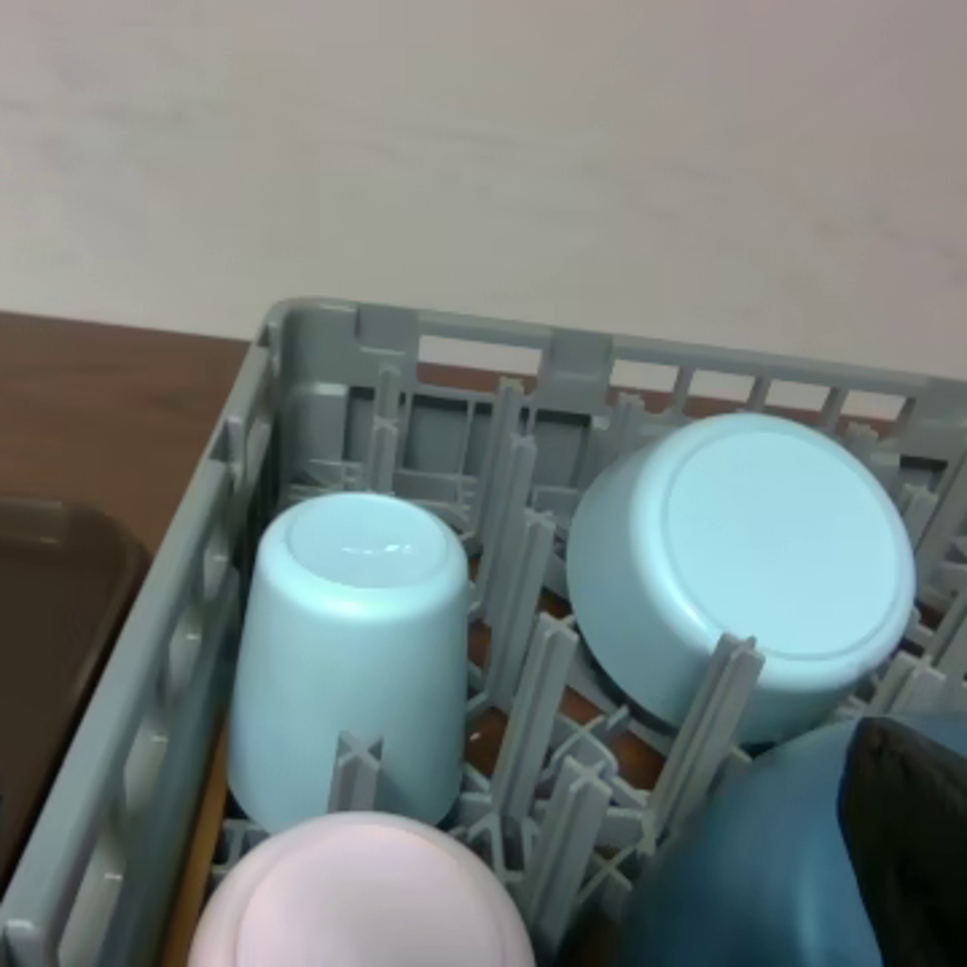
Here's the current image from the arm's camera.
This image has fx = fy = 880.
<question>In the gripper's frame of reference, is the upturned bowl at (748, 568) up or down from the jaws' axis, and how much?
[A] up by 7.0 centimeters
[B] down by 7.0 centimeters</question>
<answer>[B]</answer>
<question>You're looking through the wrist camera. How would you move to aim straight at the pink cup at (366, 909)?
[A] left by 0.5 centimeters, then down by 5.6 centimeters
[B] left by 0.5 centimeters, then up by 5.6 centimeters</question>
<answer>[A]</answer>
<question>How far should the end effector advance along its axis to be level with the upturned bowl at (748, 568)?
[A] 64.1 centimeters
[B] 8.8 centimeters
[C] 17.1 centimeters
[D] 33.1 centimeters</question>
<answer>[C]</answer>
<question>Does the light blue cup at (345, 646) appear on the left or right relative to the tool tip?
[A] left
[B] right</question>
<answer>[A]</answer>
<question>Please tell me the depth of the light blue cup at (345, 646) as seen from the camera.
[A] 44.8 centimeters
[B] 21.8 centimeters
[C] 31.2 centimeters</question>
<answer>[B]</answer>
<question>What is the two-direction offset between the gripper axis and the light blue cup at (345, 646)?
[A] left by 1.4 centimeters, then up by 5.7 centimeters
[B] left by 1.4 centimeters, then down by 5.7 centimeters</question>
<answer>[B]</answer>
